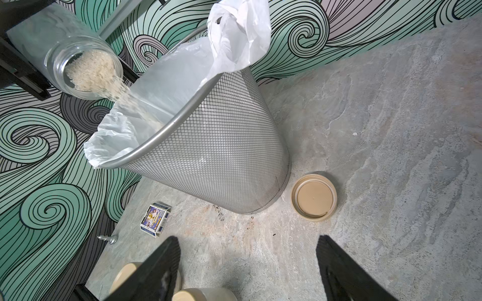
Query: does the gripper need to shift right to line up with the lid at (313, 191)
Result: Yes.
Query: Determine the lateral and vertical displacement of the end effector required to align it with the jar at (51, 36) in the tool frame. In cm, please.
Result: Left: 23.1 cm; up: 10.9 cm.
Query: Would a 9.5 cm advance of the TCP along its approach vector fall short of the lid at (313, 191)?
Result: Yes.
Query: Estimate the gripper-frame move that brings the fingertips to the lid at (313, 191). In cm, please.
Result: Right: 13.3 cm; down: 13.3 cm; forward: 20.3 cm.
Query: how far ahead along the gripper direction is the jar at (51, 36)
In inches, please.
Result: About 6.6 in.
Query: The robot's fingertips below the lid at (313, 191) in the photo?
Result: Yes.
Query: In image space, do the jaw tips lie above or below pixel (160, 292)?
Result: Above.
